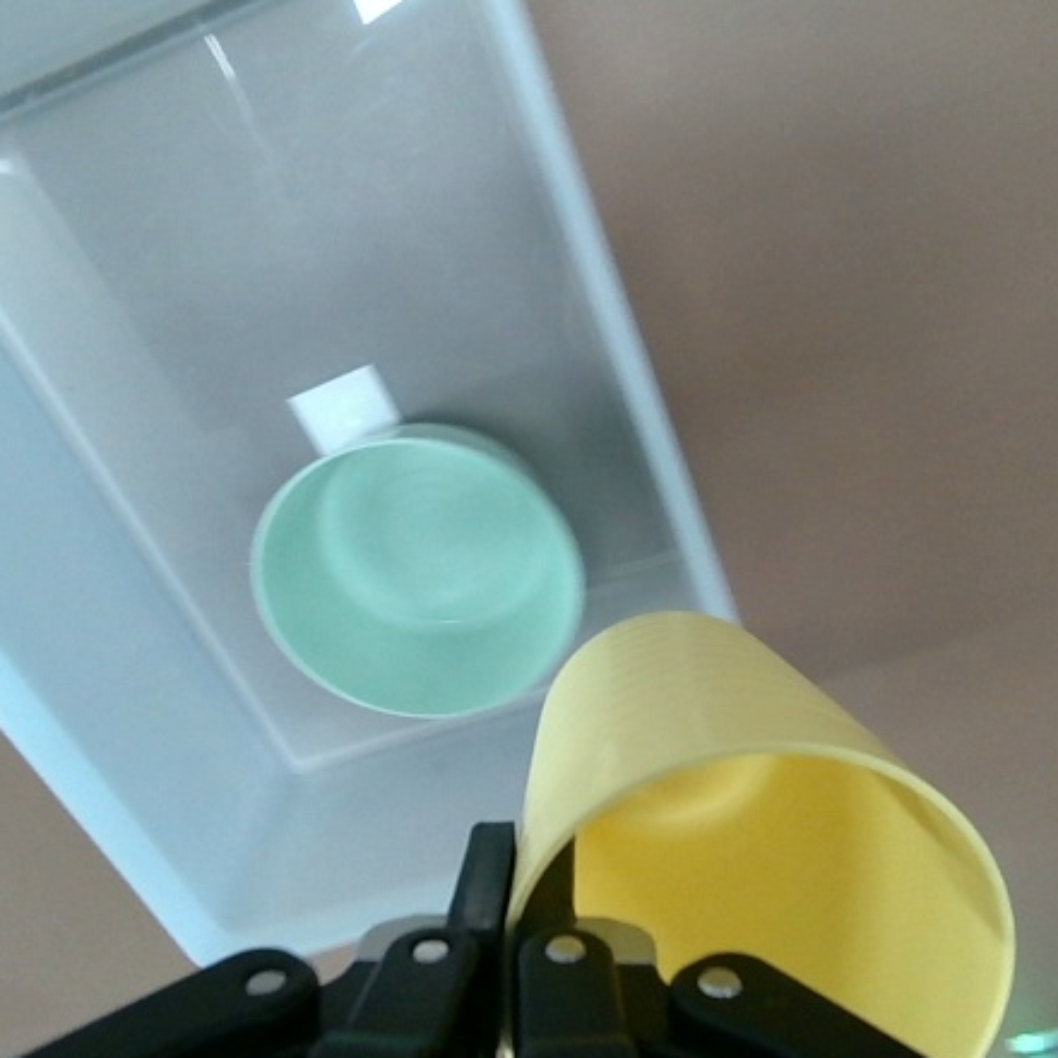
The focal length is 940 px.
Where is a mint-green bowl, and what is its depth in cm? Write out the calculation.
Pixel: (419, 573)
Endpoints: (321, 459), (516, 697)
Size in pixels = √((516 - 321)² + (697 - 459)²) = 308 px
Physical size ≈ 12.4 cm
Depth = focal length · physical size / size in pixels = 940 · 12.4 / 308 = 37.8 cm
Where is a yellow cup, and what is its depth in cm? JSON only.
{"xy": [765, 876], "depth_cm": 20.1}
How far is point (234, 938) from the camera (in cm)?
36.4
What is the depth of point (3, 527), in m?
0.330
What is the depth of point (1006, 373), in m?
0.357
